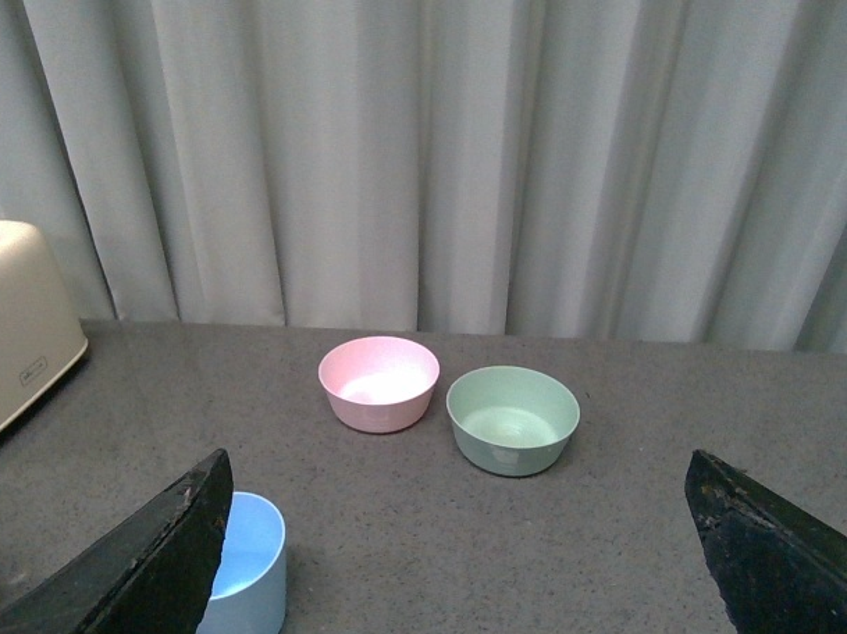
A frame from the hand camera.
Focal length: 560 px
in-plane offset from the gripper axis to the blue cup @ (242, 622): Left: 10.2cm / down: 23.3cm
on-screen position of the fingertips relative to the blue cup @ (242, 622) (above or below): Above
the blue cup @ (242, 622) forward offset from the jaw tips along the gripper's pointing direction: 11.9cm
